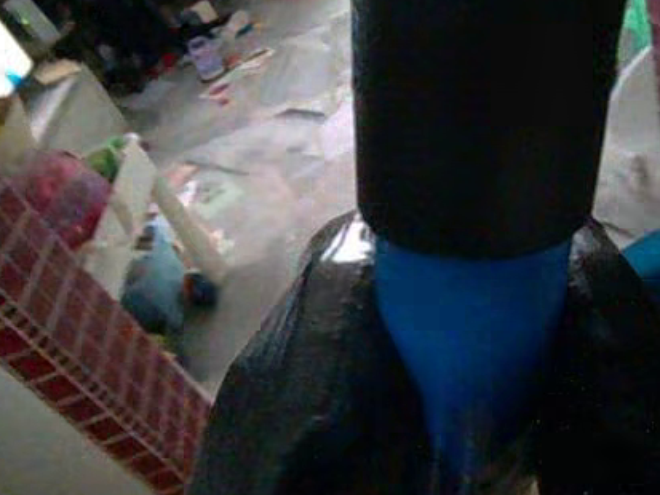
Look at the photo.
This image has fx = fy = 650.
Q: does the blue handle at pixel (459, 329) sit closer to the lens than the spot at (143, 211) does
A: Yes
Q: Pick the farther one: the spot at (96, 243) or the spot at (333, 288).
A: The spot at (96, 243)
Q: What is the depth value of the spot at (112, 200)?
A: 117.9 cm
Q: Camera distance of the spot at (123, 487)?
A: 103.7 cm
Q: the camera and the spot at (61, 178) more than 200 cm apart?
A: No
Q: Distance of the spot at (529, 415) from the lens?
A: 6.9 cm
